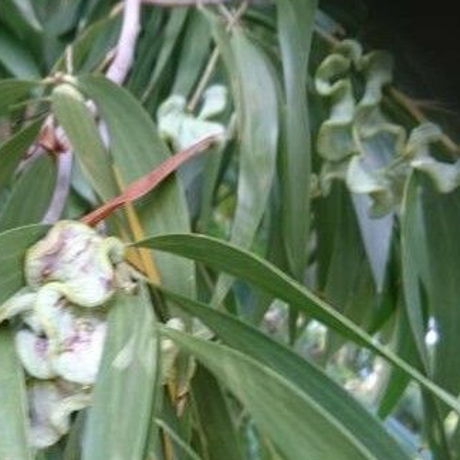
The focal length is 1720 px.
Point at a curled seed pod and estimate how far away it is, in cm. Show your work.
Location: (75, 263)
Opposite edges: (29, 249), (114, 274)
Apparent span = sqrt((114 - 29)**2 + (274 - 249)**2) = 89 px
Real span ~ 2.8 cm
Distance = focal length * real span / apparent span = 1720 * 2.8 / 89 = 54.1 cm
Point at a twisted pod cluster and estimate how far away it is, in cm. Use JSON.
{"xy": [46, 349], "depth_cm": 52.2}
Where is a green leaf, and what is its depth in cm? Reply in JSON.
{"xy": [341, 411], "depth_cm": 54.6}
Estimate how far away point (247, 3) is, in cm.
76.2
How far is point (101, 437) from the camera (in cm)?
49.0
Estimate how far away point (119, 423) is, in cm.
49.3
